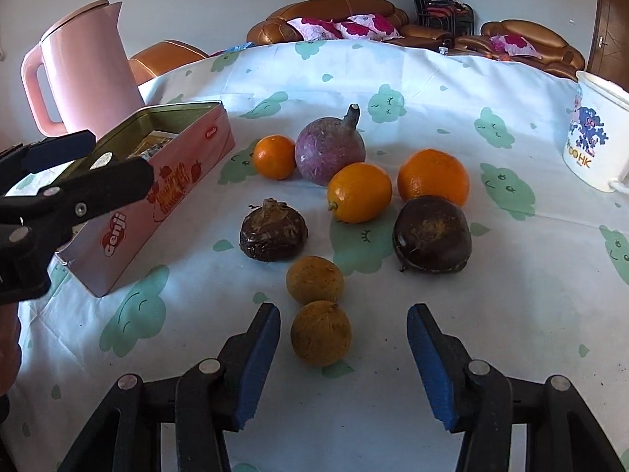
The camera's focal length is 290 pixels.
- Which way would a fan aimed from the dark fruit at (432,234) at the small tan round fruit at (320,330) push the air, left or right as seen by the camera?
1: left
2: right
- 1
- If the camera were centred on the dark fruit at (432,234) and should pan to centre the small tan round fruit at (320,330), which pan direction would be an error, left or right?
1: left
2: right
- 2
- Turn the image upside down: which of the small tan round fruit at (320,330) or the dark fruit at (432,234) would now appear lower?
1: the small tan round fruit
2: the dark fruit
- 2
